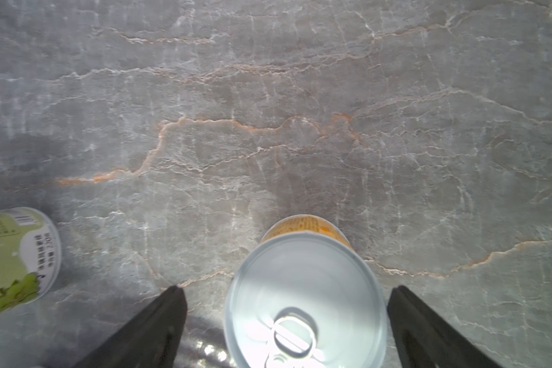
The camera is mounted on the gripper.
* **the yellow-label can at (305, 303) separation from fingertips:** 1 centimeter
